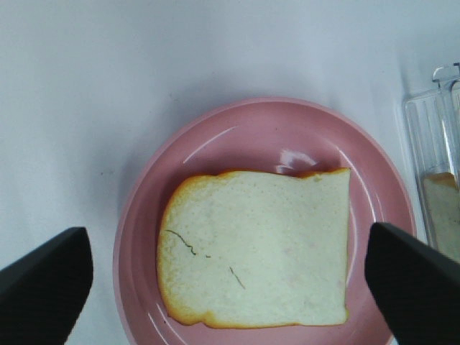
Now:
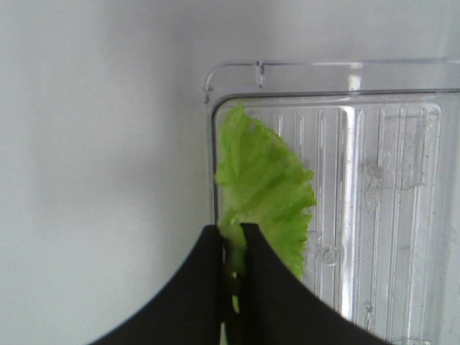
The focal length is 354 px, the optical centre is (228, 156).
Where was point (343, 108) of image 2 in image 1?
out of view
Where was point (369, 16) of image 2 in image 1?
out of view
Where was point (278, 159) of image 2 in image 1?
out of view
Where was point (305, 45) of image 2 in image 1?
out of view
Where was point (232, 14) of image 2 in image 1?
out of view
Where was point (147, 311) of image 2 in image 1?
on the gripper
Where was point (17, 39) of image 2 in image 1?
out of view
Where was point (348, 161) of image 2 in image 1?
out of view
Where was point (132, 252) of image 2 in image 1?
out of view
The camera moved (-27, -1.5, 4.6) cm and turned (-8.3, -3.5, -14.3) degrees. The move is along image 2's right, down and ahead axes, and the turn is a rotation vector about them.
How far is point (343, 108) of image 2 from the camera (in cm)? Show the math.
In image 1: out of view, so can't triangulate
Estimated depth ≈ 18.2 cm
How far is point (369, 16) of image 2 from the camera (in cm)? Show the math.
In image 1: out of view, so can't triangulate
Estimated depth ≈ 17.7 cm
